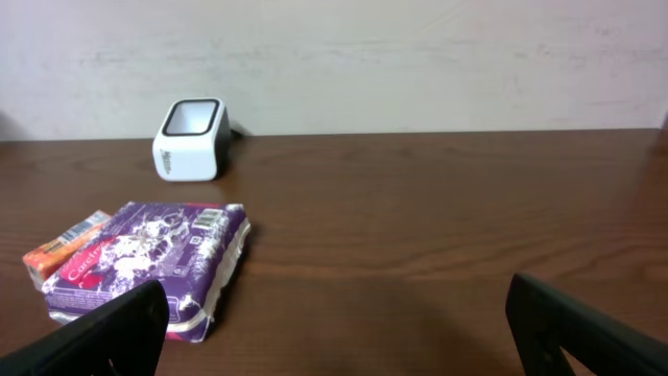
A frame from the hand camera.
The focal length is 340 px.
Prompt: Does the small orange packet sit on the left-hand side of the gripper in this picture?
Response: Yes.

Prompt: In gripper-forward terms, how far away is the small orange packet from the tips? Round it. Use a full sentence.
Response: The approach-axis offset between the TCP and the small orange packet is 0.16 metres.

